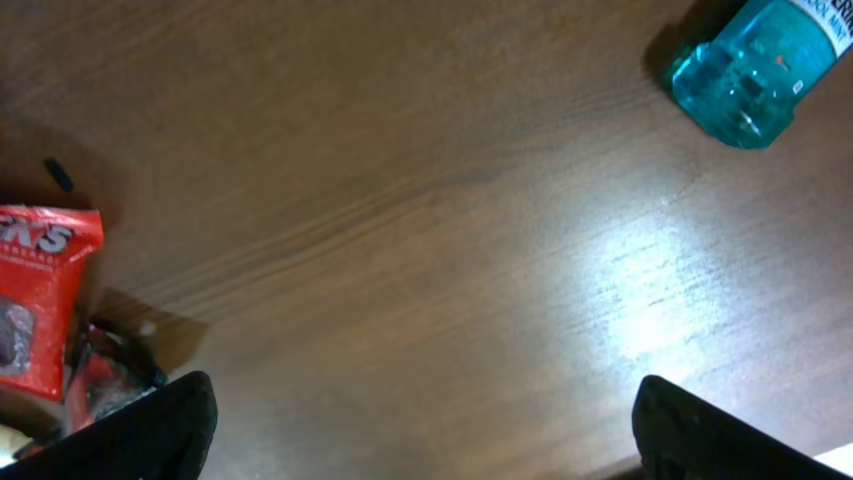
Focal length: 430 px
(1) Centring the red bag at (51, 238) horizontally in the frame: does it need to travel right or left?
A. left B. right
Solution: B
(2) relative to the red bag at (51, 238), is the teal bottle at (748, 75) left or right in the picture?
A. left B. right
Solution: B
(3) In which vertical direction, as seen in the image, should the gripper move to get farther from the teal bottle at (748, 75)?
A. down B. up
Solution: A
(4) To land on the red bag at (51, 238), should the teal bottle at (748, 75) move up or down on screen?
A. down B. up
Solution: A
